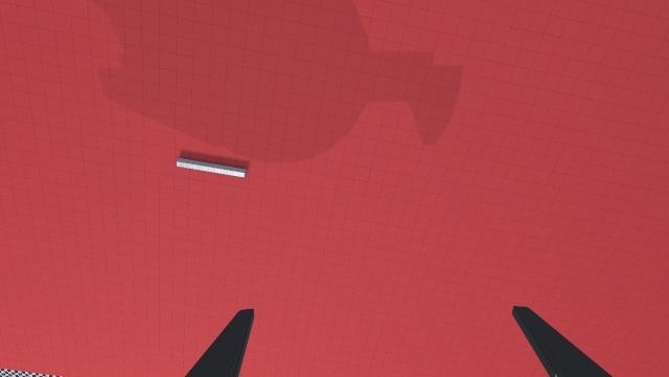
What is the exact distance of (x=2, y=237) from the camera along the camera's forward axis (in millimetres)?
267

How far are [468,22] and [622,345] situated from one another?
0.908 feet

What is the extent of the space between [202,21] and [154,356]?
0.26 m

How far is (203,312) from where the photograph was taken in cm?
29.3

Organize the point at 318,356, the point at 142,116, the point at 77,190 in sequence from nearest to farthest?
the point at 142,116 < the point at 77,190 < the point at 318,356

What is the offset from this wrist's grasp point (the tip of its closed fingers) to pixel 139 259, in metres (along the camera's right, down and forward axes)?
(-0.157, 0.001, 0.119)

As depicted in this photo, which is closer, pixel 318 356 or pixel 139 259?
pixel 139 259

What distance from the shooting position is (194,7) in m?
0.21

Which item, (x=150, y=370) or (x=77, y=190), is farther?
(x=150, y=370)

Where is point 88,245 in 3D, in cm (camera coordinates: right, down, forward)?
(-17.0, 3.9, 26.9)

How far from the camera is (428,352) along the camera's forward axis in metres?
0.31

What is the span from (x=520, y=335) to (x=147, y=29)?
1.076 feet

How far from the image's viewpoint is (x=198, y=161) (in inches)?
9.45

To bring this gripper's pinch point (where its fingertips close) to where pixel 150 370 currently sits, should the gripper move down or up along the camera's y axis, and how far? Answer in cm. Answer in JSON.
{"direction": "down", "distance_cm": 10.0}

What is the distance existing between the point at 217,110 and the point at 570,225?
0.785ft

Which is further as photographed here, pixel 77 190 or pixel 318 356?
pixel 318 356

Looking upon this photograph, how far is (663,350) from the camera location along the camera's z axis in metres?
0.30

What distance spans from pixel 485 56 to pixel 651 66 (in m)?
0.09

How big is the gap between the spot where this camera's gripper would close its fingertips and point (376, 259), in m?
0.12

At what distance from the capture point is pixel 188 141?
0.24 m

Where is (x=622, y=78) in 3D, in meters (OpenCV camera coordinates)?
(0.163, -0.062, 0.220)

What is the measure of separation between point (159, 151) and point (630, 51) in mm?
278

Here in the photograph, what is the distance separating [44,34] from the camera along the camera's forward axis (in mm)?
213

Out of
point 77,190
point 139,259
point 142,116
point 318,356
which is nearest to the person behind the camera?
point 142,116

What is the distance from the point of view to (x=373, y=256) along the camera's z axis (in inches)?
10.67

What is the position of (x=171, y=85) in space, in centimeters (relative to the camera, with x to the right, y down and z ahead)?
(-9.4, -5.9, 22.4)
